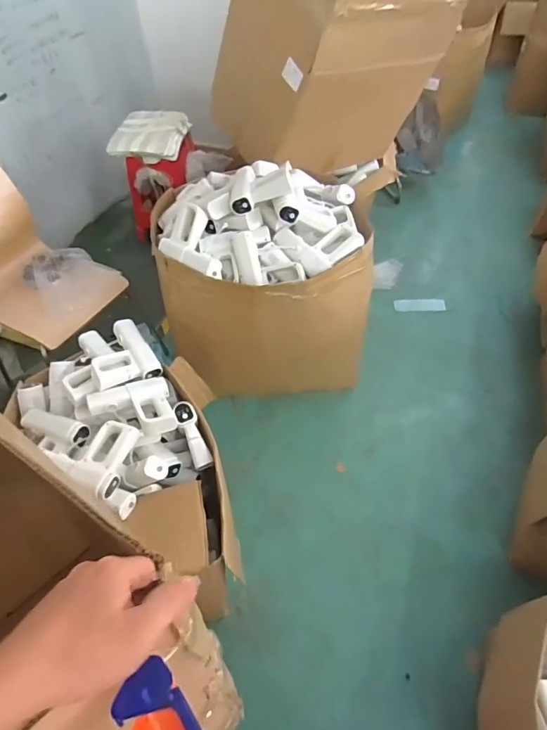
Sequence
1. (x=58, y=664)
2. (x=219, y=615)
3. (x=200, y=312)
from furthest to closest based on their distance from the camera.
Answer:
(x=200, y=312), (x=219, y=615), (x=58, y=664)

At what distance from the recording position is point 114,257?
238.8 centimetres

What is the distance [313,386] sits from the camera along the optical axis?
62.41 inches

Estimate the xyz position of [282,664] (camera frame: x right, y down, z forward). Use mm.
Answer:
(23, 769, 1148)

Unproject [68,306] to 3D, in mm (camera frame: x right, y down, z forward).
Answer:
(-676, -194, 1476)

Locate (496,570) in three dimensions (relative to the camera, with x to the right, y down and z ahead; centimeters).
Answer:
(65.1, 59.8, 130.6)

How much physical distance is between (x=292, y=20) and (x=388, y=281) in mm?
1112

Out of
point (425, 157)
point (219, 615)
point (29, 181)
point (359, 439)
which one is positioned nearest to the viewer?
point (219, 615)

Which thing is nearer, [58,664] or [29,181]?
[58,664]

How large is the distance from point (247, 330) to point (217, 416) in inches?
13.34

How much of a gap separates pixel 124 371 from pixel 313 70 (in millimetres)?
1050

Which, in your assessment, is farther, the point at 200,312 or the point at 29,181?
the point at 29,181

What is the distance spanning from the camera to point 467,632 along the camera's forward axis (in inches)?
48.76

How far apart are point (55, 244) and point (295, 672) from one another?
2095mm

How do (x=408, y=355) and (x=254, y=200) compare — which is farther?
(x=408, y=355)

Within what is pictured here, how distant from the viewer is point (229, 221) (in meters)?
1.31

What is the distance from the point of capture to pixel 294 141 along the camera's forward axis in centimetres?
160.2

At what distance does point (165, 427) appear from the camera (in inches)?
45.31

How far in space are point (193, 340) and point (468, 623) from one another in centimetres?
115.3

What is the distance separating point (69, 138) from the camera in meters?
2.16

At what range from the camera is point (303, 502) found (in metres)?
1.44

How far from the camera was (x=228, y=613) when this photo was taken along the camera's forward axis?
3.925 feet

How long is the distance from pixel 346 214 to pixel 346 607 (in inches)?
44.66
